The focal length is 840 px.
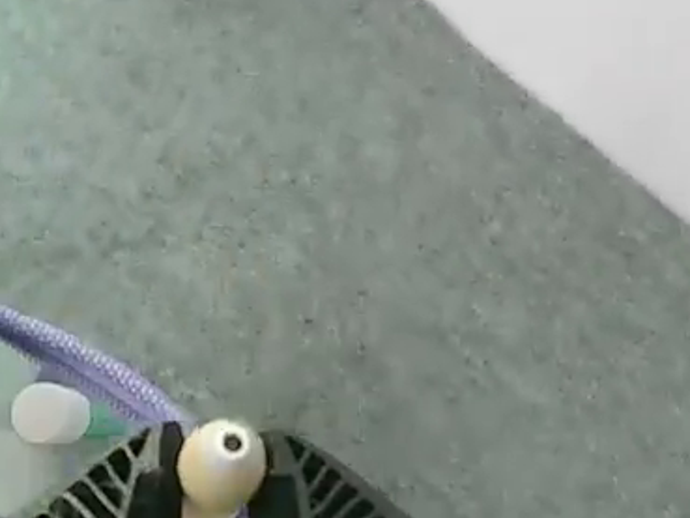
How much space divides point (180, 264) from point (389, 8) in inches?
8.79

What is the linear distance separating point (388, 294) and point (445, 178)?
84 mm

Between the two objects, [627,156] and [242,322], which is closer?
[242,322]

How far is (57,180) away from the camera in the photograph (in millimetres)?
397

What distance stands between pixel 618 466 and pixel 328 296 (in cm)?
15.6

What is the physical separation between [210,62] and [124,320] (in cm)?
16.5

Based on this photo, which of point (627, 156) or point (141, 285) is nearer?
point (141, 285)

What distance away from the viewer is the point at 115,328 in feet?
1.20

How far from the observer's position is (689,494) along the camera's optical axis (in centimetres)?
40.4

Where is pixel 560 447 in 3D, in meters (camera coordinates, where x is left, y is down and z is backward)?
(-0.099, 0.088, -0.398)

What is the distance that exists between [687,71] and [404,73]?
0.505 feet

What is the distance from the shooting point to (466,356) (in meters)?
0.41

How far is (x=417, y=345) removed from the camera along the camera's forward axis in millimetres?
403

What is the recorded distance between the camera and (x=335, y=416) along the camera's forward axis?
37.3 cm

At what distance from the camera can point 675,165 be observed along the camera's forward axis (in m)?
0.51

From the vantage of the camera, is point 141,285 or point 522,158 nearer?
point 141,285

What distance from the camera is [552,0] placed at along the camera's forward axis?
0.52 metres

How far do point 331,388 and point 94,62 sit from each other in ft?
0.71

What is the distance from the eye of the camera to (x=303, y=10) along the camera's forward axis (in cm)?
49.8

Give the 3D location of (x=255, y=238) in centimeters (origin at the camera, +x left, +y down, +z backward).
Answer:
(4.4, -1.0, -41.0)

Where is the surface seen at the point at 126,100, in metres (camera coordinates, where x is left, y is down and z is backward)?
(0.114, -0.083, -0.434)
